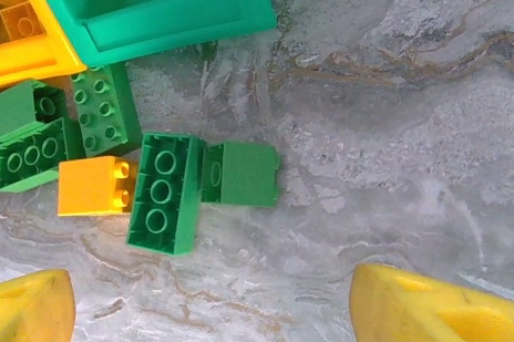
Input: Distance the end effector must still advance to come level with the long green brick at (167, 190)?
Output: Approx. 136 millimetres.
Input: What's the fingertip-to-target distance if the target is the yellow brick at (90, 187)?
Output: Approx. 167 millimetres.
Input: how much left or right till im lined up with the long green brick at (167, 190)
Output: Left 23 millimetres.
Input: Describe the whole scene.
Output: Several green toy building bricks and a yellow-orange one lie together on the left side of a grey, stone-patterned surface. Parts of a green container and a yellow one show at the top left, and two yellow gripper fingers reach in from the bottom. The right side of the surface is mostly clear.
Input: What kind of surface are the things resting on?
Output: They are on a grey surface with a veined, stone-like pattern.
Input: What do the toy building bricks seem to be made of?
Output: Hard plastic
